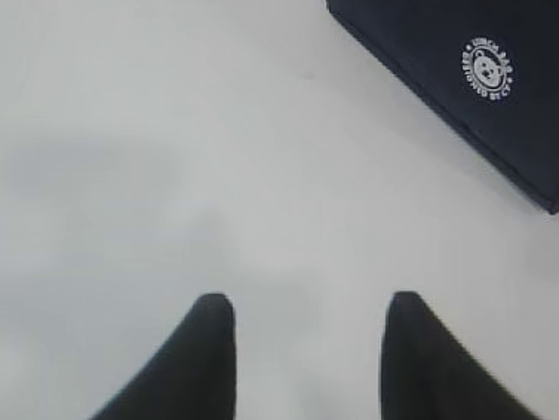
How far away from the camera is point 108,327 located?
290mm

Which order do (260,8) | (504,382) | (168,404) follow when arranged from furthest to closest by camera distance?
(260,8)
(504,382)
(168,404)

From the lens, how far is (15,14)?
0.396m

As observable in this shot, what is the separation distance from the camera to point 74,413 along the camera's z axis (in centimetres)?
27.1

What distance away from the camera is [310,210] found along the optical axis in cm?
32.2

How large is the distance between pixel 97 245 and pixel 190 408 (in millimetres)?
235

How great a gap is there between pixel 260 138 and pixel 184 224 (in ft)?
0.192

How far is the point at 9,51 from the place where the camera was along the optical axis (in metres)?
0.379

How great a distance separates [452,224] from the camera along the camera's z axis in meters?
0.317

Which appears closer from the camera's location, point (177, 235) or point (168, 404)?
point (168, 404)

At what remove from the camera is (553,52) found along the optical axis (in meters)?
0.257

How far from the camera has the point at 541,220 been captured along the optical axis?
0.319 metres

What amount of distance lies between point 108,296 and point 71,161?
2.93 inches

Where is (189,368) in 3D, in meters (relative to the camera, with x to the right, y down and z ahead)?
(-0.011, 0.020, 0.093)

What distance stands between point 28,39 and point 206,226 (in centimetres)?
15.5

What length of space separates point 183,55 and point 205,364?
11.94 inches

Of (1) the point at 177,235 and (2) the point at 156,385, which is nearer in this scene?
(2) the point at 156,385

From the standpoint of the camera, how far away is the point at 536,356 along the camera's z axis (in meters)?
0.283

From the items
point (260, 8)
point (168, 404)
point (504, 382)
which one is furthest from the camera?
point (260, 8)

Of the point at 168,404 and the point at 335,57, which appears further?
the point at 335,57

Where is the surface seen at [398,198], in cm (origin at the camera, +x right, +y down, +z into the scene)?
(5.3, -0.5, 32.5)

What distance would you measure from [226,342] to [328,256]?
204 millimetres

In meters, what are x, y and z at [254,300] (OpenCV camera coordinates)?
(-0.010, 0.036, 0.296)
